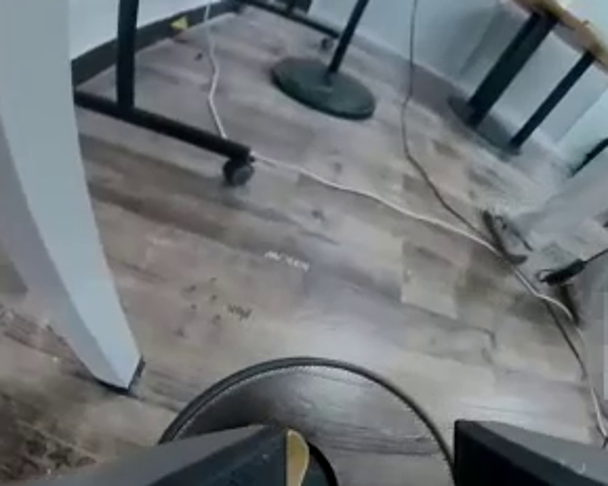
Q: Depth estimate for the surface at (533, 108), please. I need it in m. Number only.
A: 1.959
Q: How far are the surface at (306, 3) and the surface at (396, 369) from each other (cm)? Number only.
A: 232.5
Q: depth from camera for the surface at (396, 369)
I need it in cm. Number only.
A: 52.8
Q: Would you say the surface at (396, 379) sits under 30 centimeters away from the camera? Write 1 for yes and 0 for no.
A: 0
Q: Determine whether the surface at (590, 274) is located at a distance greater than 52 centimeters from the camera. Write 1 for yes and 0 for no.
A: 1
